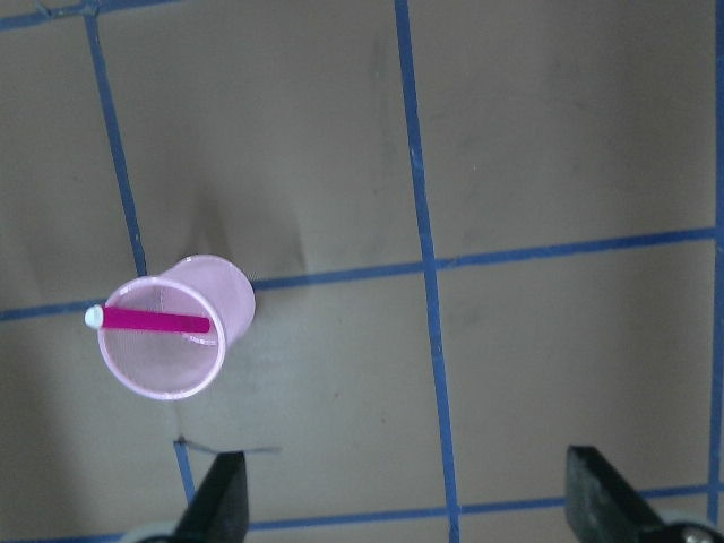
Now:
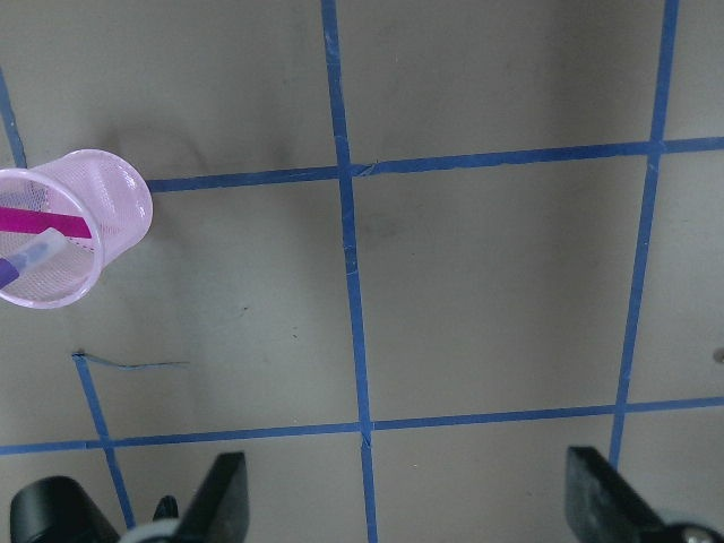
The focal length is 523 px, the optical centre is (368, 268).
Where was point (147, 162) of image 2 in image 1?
[250, 264]
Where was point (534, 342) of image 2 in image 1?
[618, 422]
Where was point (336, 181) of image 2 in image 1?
[421, 275]
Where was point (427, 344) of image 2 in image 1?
[511, 426]
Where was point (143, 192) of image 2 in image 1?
[248, 291]
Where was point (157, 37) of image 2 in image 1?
[265, 158]
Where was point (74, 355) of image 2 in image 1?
[175, 443]
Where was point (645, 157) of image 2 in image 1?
[713, 241]
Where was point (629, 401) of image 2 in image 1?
[721, 479]
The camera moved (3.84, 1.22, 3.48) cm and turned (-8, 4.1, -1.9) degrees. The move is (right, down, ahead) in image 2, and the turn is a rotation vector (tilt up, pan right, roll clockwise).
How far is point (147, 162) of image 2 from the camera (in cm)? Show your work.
Match in image 1: (250, 264)
Lens distortion: small
Without the rotation = (250, 264) rotated by (8, -4.1, 1.9) degrees = (210, 185)
Parallax in x = 210 - 147 = 63 px
Pixels from centre = 210 - 368 = -158 px
Depth = (focal length * move right - pixels from centre * move ahead) / parallax = (523 * 3.84 - (-158) * 3.48) / 63 = (2008.32 - (-549.84)) / 63 = 2558.16 / 63 = 40.6 cm
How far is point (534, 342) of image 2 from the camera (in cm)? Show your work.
Match in image 1: (618, 422)
Lens distortion: small
Without the rotation = (618, 422) rotated by (8, -4.1, 1.9) degrees = (563, 349)
Parallax in x = 563 - 534 = 29 px
Pixels from centre = 563 - 368 = 195 px
Depth = (focal length * move right - pixels from centre * move ahead) / parallax = (523 * 3.84 - 195 * 3.48) / 29 = (2008.32 - 678.6) / 29 = 1329.72 / 29 = 45.9 cm
